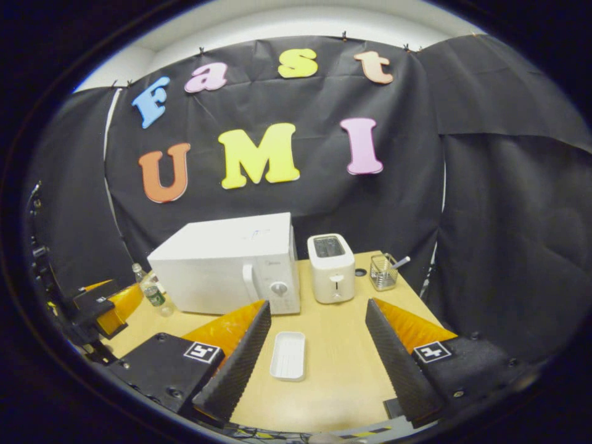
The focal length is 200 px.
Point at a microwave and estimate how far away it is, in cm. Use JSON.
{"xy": [223, 264], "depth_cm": 42.8}
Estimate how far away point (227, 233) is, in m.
0.556
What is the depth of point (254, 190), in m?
0.827
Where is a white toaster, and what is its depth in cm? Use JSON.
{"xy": [327, 245], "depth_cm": 62.7}
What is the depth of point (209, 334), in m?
0.082
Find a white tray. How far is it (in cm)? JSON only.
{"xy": [288, 343], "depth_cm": 40.4}
